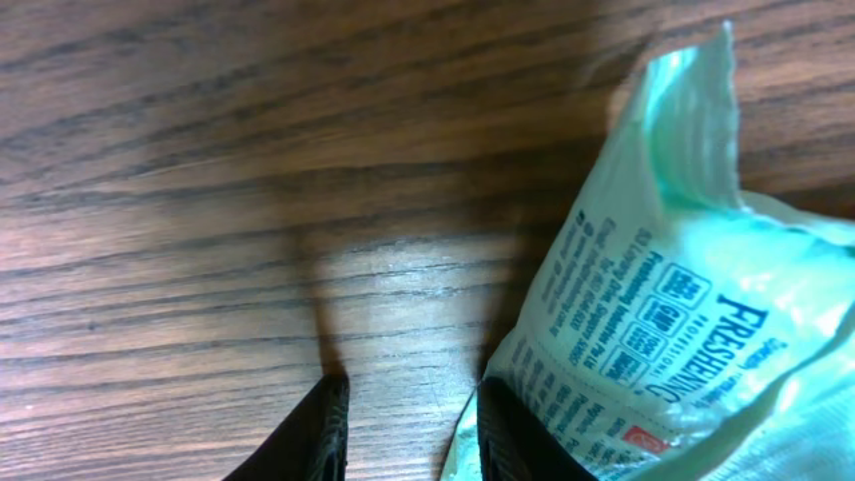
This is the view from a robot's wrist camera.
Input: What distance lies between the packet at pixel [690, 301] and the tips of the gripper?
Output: 0.056 meters
